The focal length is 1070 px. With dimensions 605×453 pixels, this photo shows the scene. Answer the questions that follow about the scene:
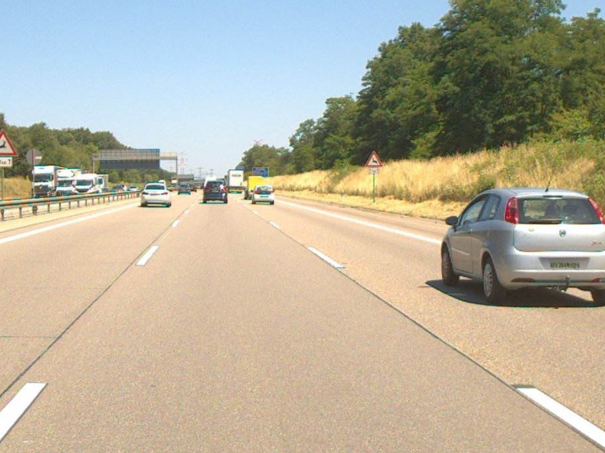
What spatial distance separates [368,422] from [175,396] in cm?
150

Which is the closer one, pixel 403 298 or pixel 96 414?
pixel 96 414

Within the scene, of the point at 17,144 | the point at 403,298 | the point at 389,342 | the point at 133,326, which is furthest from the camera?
the point at 17,144

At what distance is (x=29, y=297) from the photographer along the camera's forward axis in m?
13.9

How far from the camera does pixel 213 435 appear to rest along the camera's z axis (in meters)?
6.44

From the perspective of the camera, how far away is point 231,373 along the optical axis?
338 inches

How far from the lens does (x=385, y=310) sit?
42.6 ft

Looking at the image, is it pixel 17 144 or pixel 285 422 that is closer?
pixel 285 422

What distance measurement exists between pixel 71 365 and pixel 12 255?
42.6 ft

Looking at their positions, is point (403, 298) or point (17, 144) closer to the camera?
point (403, 298)

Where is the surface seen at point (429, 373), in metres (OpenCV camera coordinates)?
(1.01, 1.12, 8.70)

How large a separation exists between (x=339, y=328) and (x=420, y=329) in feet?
2.78

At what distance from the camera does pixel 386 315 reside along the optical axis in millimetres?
12642

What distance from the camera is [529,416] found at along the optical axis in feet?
23.7

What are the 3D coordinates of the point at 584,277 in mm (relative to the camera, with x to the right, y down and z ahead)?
(3234, 557, 12589)

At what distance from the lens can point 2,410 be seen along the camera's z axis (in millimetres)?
7112

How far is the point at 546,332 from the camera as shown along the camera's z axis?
11.5 meters

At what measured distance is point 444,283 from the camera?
55.5 ft

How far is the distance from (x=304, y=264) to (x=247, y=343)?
10014mm

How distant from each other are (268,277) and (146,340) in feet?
23.3

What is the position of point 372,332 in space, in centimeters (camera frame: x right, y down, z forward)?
(70, 103, 1095)

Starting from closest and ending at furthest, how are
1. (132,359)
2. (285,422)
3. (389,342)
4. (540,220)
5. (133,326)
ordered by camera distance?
(285,422), (132,359), (389,342), (133,326), (540,220)

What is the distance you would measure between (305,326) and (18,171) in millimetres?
32955
